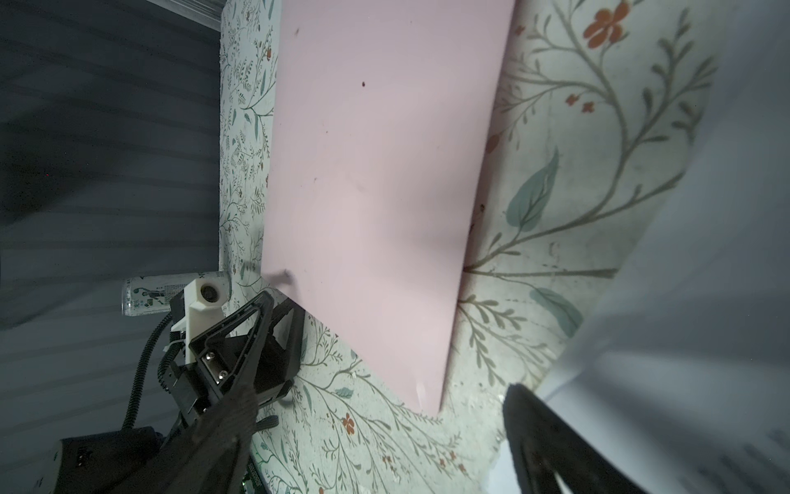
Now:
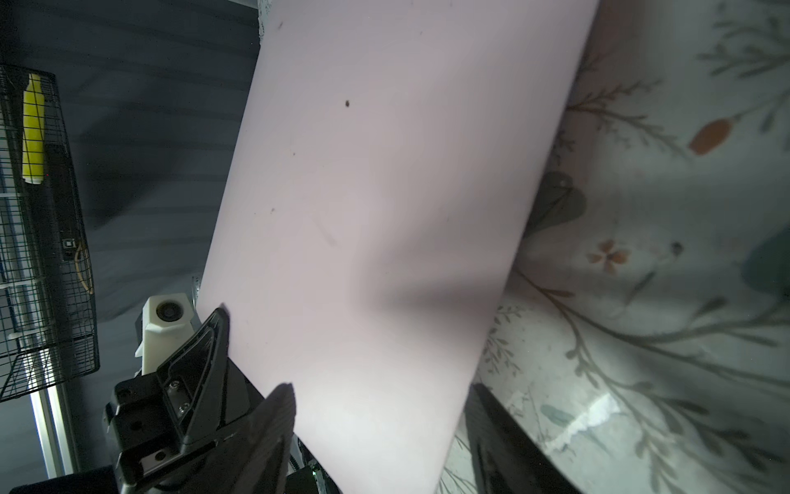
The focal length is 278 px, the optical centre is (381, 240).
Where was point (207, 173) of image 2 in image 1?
[151, 176]
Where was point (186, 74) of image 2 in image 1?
[137, 78]
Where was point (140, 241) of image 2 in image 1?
[63, 241]
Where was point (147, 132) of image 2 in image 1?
[87, 129]
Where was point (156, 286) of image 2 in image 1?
[74, 292]
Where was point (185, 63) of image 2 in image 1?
[137, 68]
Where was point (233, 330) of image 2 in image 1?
moved
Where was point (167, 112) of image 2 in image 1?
[112, 112]
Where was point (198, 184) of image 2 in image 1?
[139, 186]
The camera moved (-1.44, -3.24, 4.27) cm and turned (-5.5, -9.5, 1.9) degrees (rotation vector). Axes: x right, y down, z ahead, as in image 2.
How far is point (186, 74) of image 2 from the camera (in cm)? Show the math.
Same point in image 1: (137, 78)
Lens distortion: small, but non-square pixels can throw off triangulation
Depth ≈ 51.1 cm
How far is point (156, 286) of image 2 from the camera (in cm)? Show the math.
Same point in image 1: (74, 292)
Lens distortion: small
With the camera's turn undone = (74, 292) rotated by (5.5, 9.5, -1.9) degrees = (165, 267)
Disparity in y = 267 − 286 = -19 px
Pixels from centre = 267 − 240 = 27 px
Depth = (focal length × move down − pixels from centre × move ahead) / disparity = (278 × (-3.24) − 27 × 4.27) / (-19) = (-900.72 − 115.29) / (-19) = -1016.01 / (-19) = 53.5 cm
